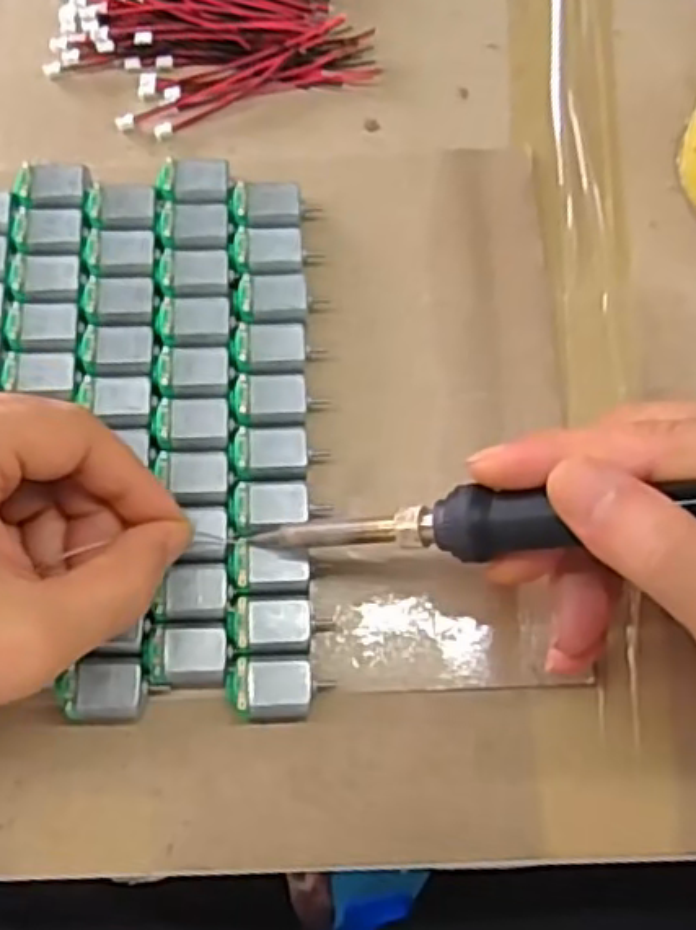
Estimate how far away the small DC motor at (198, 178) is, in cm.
35.9
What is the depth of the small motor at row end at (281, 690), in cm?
30.3
